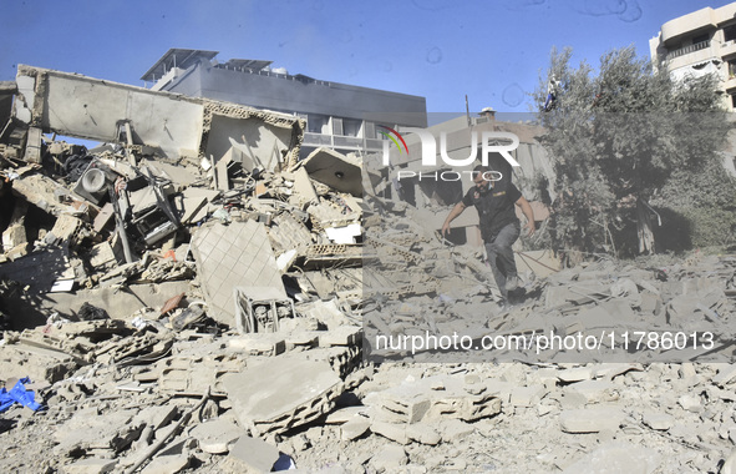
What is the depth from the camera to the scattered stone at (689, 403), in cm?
467.6
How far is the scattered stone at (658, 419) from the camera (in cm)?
436.3
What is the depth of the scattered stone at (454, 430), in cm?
455.1
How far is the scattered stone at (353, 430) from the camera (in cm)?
457.4
